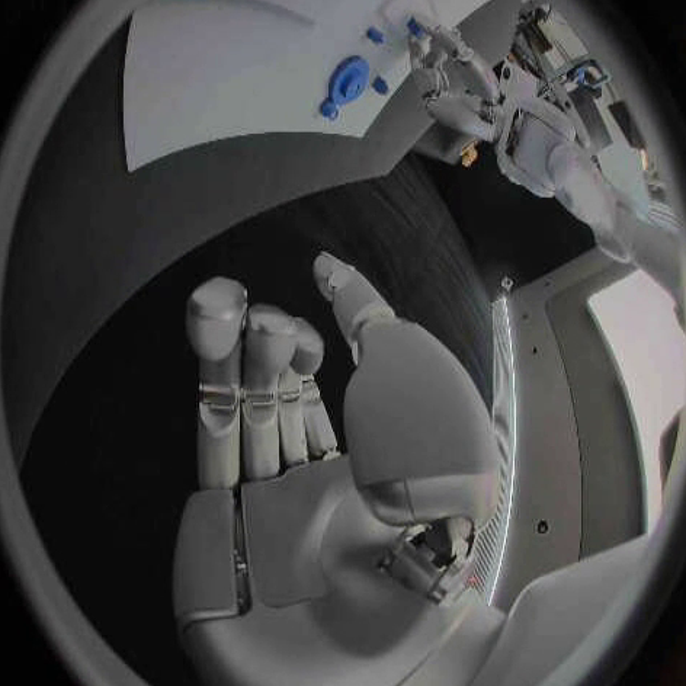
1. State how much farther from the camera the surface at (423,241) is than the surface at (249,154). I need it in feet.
With the surface at (249,154) set to zero depth, the surface at (423,241) sits at 4.5 ft.
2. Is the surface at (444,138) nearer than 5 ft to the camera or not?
Yes.
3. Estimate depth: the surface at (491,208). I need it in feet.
The surface at (491,208) has a depth from the camera of 6.7 ft.
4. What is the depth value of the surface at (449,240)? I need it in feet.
From the viewpoint of this photo, the surface at (449,240) is 6.4 ft away.
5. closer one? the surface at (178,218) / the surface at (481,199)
Between the surface at (178,218) and the surface at (481,199), the one that comes first in depth is the surface at (178,218).
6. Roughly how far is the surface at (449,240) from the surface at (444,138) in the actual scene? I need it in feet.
Between the surface at (449,240) and the surface at (444,138), the distance is 4.1 ft.
